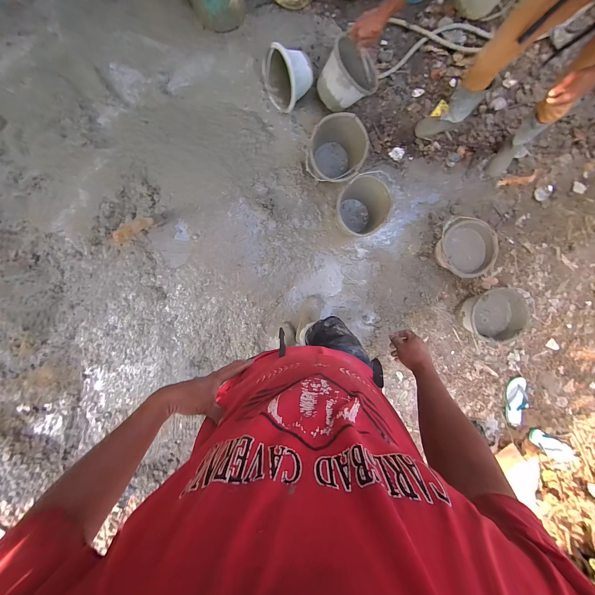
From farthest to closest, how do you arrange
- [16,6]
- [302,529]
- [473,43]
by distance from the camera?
1. [473,43]
2. [16,6]
3. [302,529]

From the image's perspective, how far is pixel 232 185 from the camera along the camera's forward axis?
132.2cm

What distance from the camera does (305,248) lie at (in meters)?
1.448

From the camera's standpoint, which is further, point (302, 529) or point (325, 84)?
point (325, 84)

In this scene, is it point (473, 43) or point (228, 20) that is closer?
point (228, 20)

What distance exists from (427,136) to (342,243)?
32.60 inches

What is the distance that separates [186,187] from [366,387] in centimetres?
130.4

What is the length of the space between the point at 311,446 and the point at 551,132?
242.8cm

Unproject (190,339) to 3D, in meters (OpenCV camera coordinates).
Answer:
(-0.586, 0.231, 1.393)

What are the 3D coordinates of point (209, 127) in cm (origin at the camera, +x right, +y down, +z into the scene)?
(-46.2, -89.4, 134.3)

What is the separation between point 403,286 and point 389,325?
0.829 feet

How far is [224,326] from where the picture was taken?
4.611 ft

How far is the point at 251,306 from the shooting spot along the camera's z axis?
4.559ft

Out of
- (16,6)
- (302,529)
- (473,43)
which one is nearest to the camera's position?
(302,529)

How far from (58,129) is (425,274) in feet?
6.770

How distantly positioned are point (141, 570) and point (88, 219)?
1.534m

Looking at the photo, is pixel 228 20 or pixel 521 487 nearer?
pixel 228 20

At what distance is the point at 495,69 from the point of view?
1.080 metres

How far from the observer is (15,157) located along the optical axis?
4.121 feet

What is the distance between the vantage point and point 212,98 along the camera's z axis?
4.488ft

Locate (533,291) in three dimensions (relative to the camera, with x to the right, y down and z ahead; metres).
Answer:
(1.484, -0.038, 1.606)

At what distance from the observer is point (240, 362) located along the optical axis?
55.5 cm

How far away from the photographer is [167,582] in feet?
0.540
